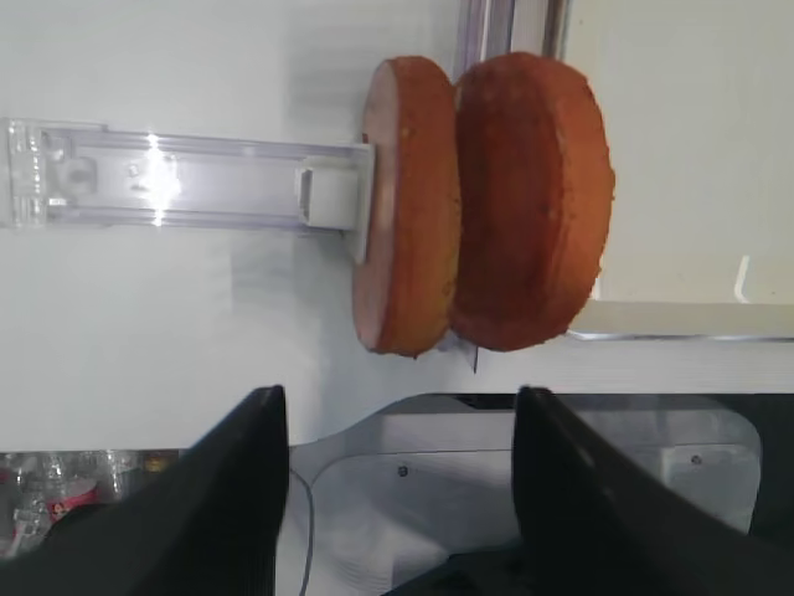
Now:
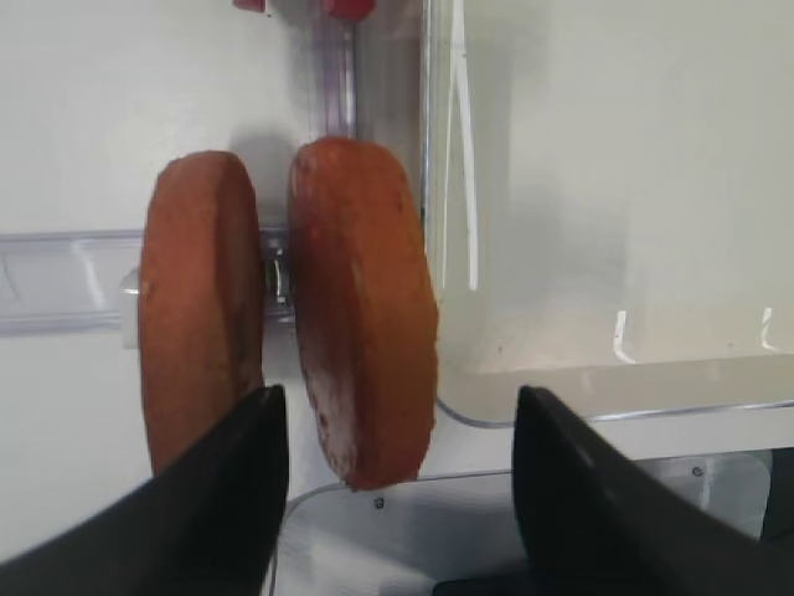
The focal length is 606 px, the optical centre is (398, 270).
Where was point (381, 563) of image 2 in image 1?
[399, 531]
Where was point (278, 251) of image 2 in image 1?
hidden
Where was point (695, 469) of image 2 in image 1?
[694, 458]
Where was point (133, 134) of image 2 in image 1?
[306, 59]
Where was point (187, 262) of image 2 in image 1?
[437, 116]
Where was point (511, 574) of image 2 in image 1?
[520, 550]
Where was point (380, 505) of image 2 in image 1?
[403, 473]
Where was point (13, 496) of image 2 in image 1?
[152, 377]
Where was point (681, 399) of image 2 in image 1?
[736, 329]
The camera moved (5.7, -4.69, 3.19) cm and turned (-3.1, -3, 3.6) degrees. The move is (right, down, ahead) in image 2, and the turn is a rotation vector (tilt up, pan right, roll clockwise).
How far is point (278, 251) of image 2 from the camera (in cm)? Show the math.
Same point in image 1: hidden, so can't triangulate
Depth: about 21.1 cm
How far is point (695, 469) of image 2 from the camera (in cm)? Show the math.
Same point in image 1: (694, 458)
Lens distortion: small
With the camera's turn undone = (694, 458) rotated by (3.1, 3, -3.6) degrees = (740, 407)
Disparity in y = 407 - 469 = -62 px
Pixels from centre = 407 - 270 = 137 px
Depth = (focal length * move down - pixels from centre * move ahead) / disparity = (606 * (-4.69) - 137 * 3.19) / (-62) = (-2842.14 - 437.03) / (-62) = -3279.17 / (-62) = 52.9 cm
